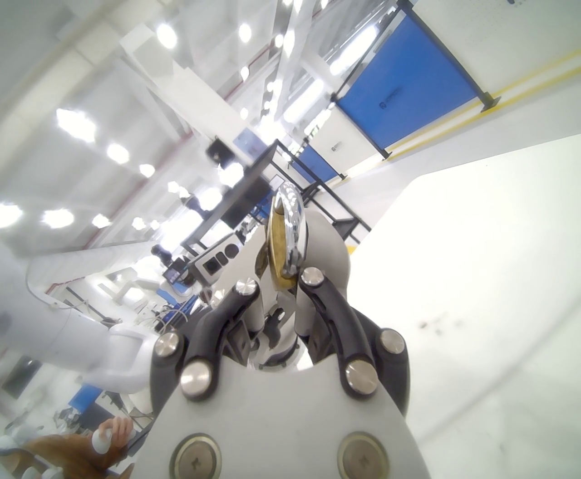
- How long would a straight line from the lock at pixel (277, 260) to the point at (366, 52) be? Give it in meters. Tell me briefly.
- About 2.89 m.
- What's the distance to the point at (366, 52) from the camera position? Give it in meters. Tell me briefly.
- Roughly 2.16 m from the viewpoint.
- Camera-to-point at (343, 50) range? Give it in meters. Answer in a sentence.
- It's about 3.96 m away.
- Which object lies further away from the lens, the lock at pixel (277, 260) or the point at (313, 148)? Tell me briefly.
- Probably the point at (313, 148).
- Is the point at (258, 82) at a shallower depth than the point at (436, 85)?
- no
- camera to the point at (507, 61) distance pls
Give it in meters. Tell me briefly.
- About 1.44 m.
